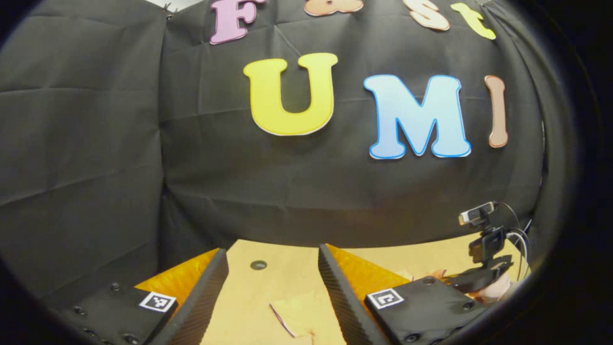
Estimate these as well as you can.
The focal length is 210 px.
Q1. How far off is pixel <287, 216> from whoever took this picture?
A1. 766 mm

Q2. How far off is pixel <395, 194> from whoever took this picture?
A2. 688 mm

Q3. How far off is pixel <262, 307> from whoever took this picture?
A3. 434 mm

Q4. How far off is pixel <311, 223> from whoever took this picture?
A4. 757 mm

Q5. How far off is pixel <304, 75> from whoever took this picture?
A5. 708 mm

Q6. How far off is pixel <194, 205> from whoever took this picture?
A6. 822 mm

